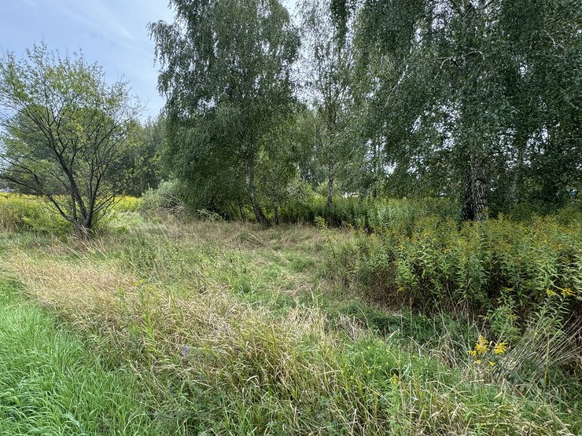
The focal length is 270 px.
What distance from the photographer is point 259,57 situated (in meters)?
9.29

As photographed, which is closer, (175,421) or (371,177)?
(175,421)

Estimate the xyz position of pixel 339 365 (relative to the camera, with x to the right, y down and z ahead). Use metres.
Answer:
(0.31, 1.04, 2.00)

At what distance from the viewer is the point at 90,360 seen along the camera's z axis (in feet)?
6.82

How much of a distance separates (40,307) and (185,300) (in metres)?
1.94

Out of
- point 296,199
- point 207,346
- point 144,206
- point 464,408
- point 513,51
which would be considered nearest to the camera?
point 464,408

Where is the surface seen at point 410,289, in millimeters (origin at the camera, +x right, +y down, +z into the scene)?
(1506, 956, 3947)

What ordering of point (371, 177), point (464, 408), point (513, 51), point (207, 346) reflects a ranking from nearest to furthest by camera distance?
point (464, 408), point (207, 346), point (513, 51), point (371, 177)

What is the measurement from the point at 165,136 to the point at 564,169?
11.6 meters

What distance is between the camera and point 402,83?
5.73 metres

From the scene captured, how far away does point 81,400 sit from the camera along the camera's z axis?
1.58m

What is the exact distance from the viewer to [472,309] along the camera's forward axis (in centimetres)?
350

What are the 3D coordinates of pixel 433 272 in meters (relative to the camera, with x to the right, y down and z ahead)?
(1.69, 0.68, 3.72)

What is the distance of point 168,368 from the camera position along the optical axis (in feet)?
6.59

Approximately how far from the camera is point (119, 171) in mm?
7086

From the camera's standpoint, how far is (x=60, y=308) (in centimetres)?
289

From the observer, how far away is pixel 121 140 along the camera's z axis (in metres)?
6.76

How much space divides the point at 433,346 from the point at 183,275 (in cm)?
335

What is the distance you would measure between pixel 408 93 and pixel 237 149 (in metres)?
6.28

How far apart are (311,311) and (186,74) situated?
35.0 feet

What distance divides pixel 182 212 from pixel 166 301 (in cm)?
971

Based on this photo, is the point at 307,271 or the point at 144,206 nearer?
the point at 307,271

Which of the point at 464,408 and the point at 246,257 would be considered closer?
the point at 464,408
